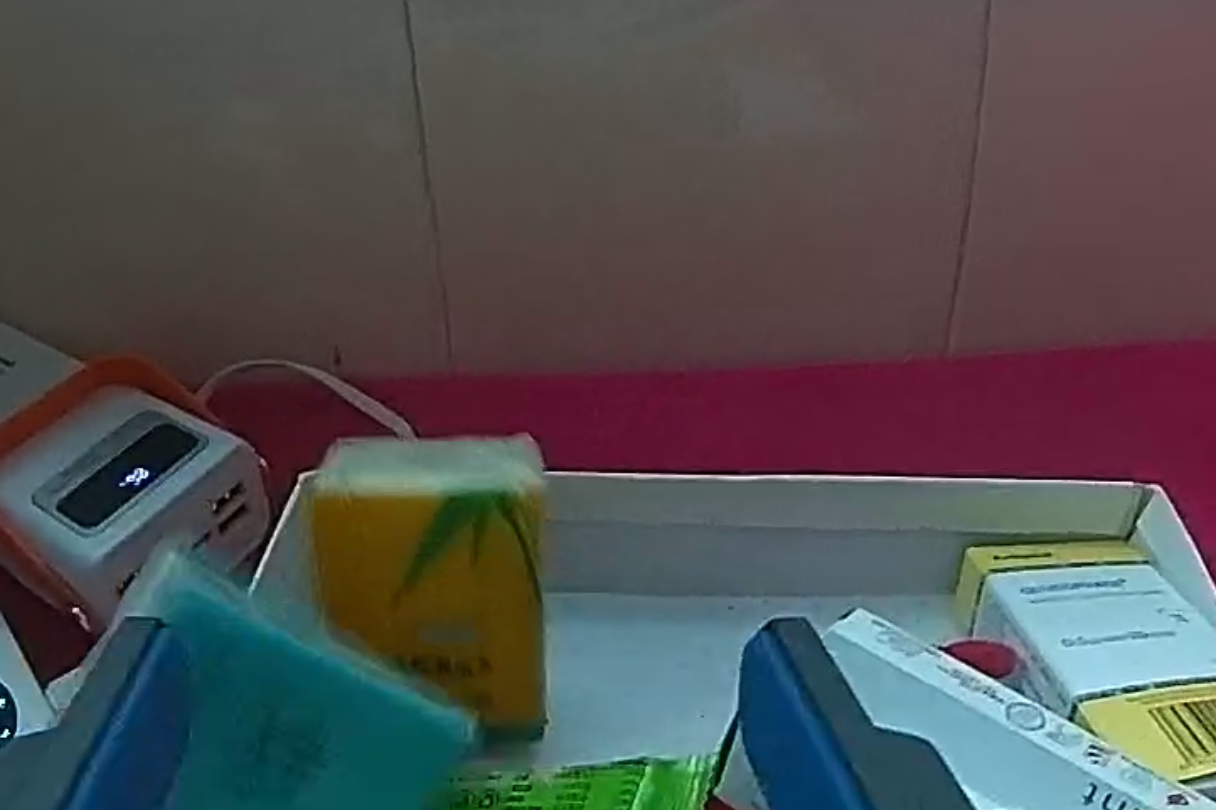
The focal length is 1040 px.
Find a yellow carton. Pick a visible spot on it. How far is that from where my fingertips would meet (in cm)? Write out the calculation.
Where the fingertips would meet: at (458, 632), depth ~ 13.1 cm
Yellow carton: at (435, 578), depth ~ 20.9 cm
Ahead = object depth - fingertip depth = 20.9 - 13.1 = 7.8 cm
Right of the fingertips ~ -0.5 cm
Down from the fingertips ~ 0.9 cm
Straight-line distance = sqrt(ahead**2 + right**2 + down**2) = sqrt(7.8**2 + (-0.5)**2 + 0.9**2) = 7.9 cm
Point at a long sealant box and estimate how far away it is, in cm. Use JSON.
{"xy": [1066, 763], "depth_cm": 15.1}
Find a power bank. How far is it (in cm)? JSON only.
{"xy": [90, 477], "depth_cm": 28.3}
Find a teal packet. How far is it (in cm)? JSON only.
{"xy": [292, 746], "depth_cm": 17.0}
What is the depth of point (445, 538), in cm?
20.7
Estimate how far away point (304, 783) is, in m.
0.17
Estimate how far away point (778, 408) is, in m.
0.36
